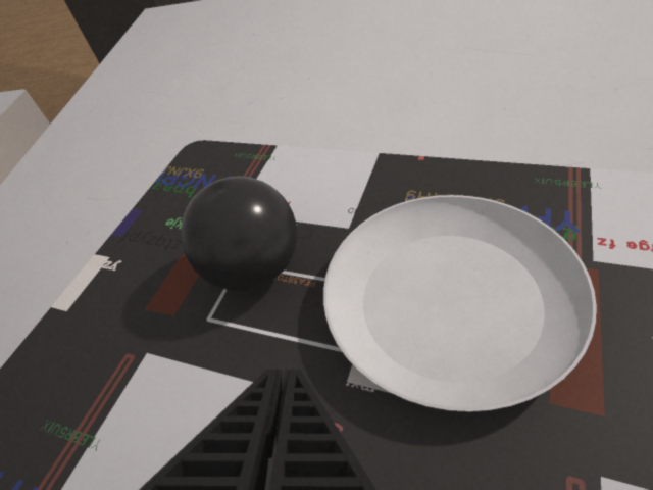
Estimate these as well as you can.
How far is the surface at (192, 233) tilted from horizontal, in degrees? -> 49
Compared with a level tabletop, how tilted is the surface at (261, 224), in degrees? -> 50
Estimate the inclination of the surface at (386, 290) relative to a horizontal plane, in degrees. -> 0
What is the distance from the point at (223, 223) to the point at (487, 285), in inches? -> 6
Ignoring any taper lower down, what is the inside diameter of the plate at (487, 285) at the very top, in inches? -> 5
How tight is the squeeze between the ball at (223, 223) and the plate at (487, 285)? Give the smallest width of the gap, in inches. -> 1
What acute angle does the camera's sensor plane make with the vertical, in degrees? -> 47
